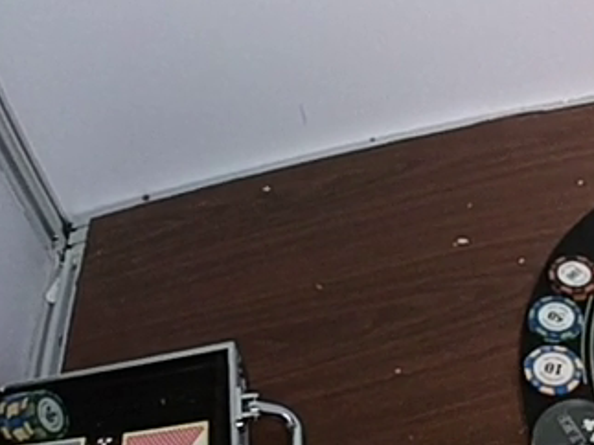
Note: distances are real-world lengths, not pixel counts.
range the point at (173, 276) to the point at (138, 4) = 0.263 m
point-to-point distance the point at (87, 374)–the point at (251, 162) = 0.324 m
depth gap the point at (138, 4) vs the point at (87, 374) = 0.121 m
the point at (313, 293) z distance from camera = 0.505 m
